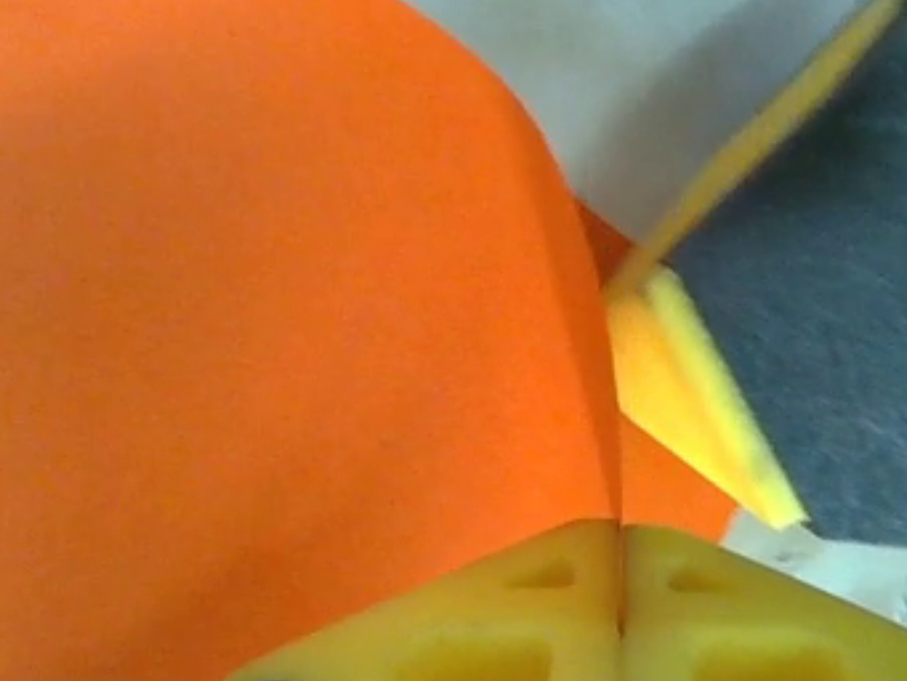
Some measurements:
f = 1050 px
Question: To aim at the paper seen at 123,296, must I shift up or down in what my camera sees?
Answer: In the camera picture, the jaws need to travel toward the paper seen at 123,296 by going up.

Question: left or right of the jaws: the paper seen at 123,296
Answer: Relative to the end effector, the paper seen at 123,296 falls on the left.

Question: Need depth of the paper seen at 123,296 from the camera.
Answer: In camera coordinates, the paper seen at 123,296 has a depth of 4.6 inches.

